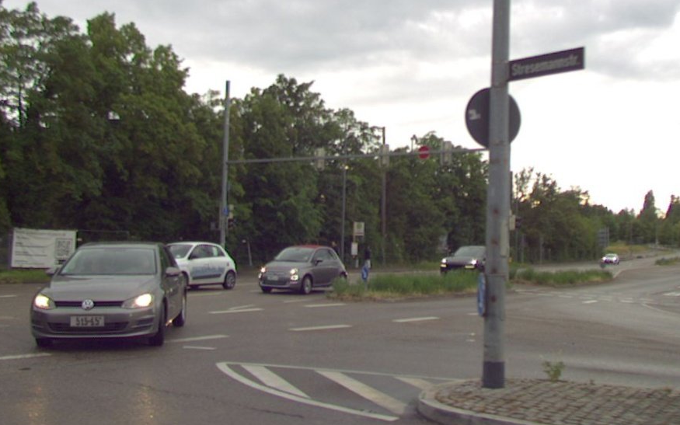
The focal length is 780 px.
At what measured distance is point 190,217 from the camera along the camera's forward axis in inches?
1704

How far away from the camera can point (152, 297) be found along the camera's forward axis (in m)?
11.7

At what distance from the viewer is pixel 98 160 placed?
35.0 metres

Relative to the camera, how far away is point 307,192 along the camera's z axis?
52164 mm

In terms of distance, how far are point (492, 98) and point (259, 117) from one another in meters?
43.0

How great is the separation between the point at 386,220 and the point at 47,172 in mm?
40588

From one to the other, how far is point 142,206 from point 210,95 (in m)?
8.70

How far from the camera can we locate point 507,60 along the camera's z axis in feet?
24.1

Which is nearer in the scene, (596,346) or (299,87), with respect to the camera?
(596,346)

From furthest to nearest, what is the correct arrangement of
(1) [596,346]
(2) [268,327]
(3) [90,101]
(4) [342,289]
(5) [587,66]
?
(3) [90,101] > (4) [342,289] > (2) [268,327] > (1) [596,346] > (5) [587,66]

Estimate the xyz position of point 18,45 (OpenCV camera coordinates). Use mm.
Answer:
(-13421, -6796, 32423)

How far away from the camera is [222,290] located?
24.2 m

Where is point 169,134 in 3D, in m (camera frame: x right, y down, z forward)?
(-8.25, -3.63, 37.42)

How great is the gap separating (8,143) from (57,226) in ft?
36.2

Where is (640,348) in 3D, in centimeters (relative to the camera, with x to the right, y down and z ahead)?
(457, 200, 1177)

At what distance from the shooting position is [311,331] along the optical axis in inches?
510

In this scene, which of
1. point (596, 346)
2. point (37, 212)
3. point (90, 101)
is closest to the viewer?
point (596, 346)

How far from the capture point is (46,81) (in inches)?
1315

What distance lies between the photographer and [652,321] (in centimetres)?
1743

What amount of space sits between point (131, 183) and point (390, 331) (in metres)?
30.1

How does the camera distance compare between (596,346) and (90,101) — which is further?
(90,101)

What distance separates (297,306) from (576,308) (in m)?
7.81

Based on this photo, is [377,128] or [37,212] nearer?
[37,212]
